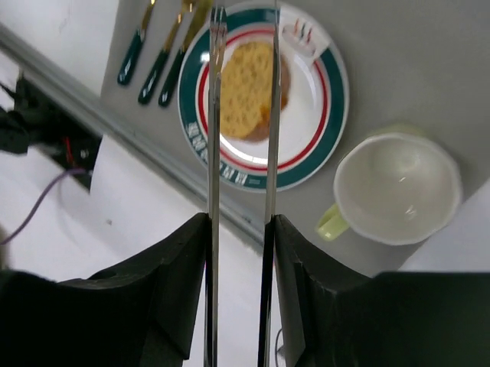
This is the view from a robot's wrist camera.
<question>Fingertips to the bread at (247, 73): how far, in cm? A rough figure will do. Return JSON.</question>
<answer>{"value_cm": 21}</answer>
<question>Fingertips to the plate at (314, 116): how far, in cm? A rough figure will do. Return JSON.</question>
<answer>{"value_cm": 20}</answer>
